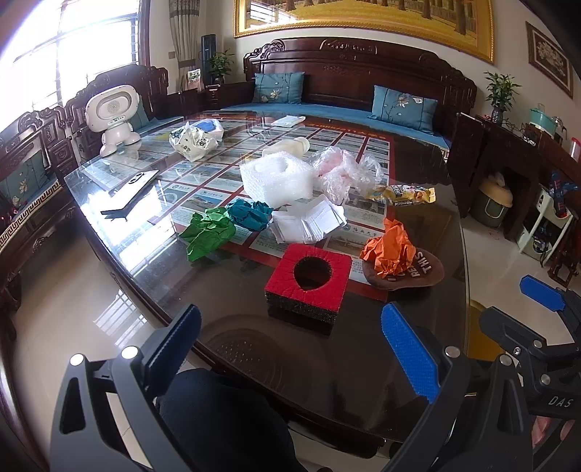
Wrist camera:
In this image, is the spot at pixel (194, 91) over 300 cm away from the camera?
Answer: no
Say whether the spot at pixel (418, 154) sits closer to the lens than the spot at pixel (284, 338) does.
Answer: no
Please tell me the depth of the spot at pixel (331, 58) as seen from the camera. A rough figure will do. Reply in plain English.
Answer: The spot at pixel (331, 58) is at a depth of 138 cm.
